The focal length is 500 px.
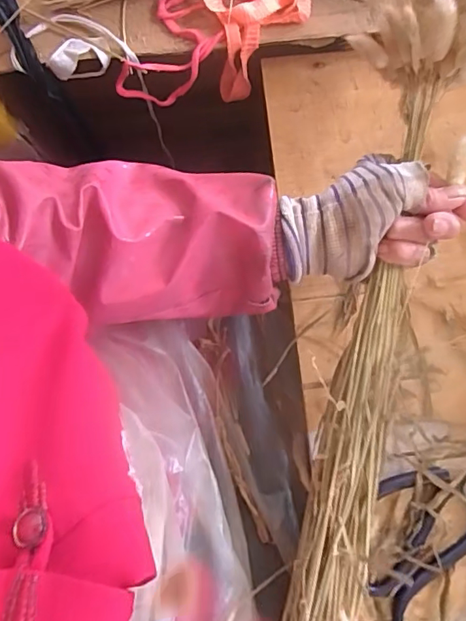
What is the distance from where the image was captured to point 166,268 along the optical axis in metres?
0.33

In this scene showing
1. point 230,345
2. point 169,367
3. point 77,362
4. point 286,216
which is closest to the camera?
point 77,362

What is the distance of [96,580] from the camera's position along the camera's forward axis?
19.3cm

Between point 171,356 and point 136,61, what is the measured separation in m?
0.25

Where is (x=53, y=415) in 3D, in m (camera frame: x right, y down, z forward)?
(-0.079, 0.041, 0.239)

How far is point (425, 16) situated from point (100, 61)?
271mm

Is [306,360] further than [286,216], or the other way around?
[306,360]

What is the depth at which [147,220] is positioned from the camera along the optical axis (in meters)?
0.33

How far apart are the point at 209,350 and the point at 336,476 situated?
0.457 ft

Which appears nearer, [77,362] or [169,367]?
[77,362]

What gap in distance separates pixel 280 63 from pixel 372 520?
1.224ft

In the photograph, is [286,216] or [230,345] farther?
[230,345]

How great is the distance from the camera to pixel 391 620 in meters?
0.41

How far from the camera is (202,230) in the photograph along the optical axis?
0.32 meters

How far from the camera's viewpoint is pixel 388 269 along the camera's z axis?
0.35 m

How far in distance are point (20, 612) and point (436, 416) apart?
0.32 metres

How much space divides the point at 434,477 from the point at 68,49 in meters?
0.45

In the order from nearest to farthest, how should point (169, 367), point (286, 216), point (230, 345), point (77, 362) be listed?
point (77, 362)
point (286, 216)
point (169, 367)
point (230, 345)

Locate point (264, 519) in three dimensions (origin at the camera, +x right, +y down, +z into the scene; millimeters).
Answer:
(22, 141, 415)

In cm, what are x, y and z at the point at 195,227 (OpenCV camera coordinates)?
(-2.4, -5.6, 31.7)

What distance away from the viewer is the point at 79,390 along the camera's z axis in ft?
0.81

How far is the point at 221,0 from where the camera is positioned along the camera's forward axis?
1.315 ft

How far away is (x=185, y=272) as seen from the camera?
329mm
